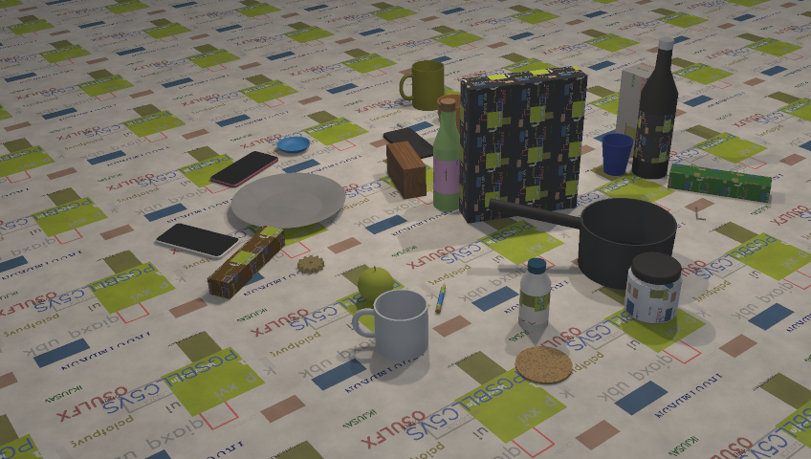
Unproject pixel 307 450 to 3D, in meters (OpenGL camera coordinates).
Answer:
(-0.139, -0.314, -1.282)

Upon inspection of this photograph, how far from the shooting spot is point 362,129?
2.210 m

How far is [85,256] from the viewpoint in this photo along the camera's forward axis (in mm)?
1737

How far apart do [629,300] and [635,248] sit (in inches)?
3.78

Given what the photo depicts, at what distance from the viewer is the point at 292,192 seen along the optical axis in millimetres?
1932

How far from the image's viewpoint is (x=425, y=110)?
7.539ft

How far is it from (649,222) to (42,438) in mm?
1103

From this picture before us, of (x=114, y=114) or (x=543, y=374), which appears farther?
(x=114, y=114)

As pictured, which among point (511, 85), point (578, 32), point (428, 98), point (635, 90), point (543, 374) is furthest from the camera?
point (578, 32)

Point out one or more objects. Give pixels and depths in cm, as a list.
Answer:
- bottle (535,296): 147.0 cm
- box (246,262): 164.1 cm

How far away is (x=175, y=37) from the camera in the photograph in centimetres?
282.6

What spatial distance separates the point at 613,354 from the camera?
145.2 cm

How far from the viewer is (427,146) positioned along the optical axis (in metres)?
2.101

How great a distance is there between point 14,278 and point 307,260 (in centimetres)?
54.3

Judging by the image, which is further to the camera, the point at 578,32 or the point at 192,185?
the point at 578,32

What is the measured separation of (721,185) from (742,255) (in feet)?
0.764

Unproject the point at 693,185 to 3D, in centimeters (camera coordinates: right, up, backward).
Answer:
(60.6, 9.3, -189.8)

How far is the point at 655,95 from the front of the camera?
1.865m
